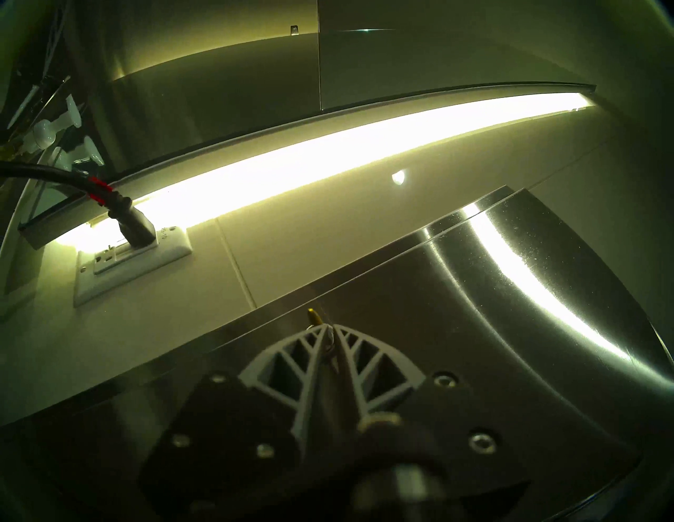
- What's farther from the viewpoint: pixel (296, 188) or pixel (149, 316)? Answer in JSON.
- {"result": "pixel (296, 188)"}
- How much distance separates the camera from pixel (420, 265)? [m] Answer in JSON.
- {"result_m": 0.212}
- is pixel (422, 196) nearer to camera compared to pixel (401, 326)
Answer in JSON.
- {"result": false}
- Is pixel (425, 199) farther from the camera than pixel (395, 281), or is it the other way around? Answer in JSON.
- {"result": "pixel (425, 199)"}
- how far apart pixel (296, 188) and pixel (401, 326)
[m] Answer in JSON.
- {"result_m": 0.187}
